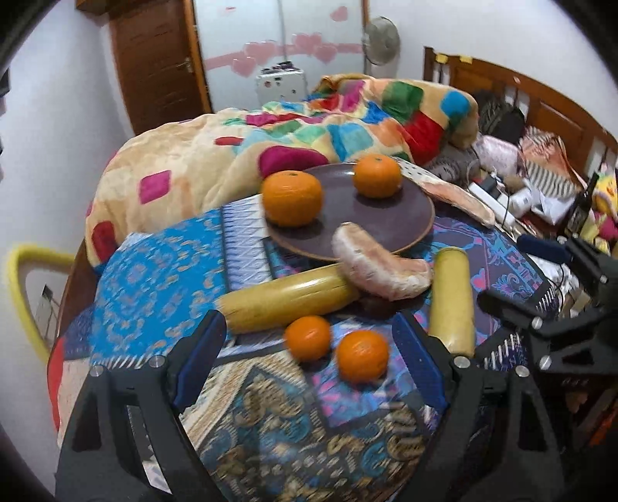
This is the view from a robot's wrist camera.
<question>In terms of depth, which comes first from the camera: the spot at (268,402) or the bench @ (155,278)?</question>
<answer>the spot at (268,402)</answer>
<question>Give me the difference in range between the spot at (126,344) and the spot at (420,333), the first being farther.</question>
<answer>85 mm</answer>
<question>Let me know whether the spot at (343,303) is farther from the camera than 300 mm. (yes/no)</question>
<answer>no</answer>
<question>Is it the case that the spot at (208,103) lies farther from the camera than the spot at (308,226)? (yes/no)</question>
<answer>yes</answer>
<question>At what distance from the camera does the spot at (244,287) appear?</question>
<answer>217 mm</answer>
